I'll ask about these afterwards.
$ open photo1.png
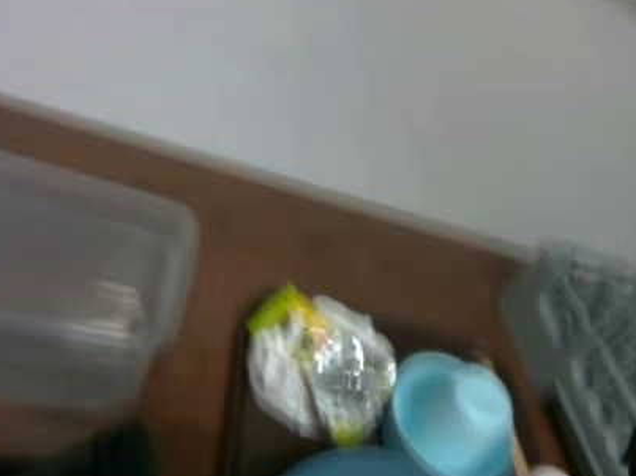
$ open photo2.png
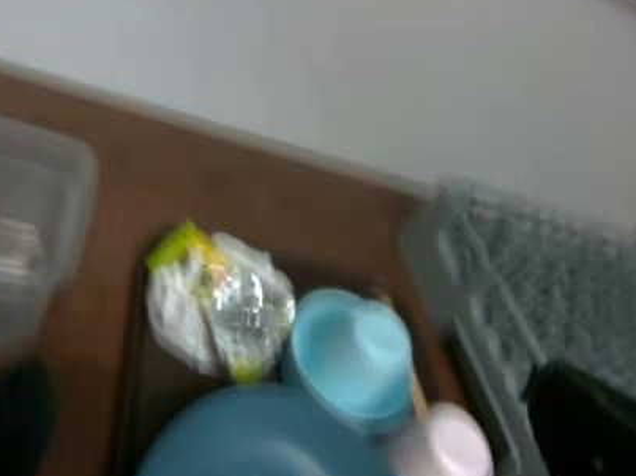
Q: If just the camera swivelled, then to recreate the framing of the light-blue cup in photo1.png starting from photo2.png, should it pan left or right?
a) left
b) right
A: a
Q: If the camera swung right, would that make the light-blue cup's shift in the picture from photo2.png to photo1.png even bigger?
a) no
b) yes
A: a
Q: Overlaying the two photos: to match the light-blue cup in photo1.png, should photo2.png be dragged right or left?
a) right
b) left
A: a
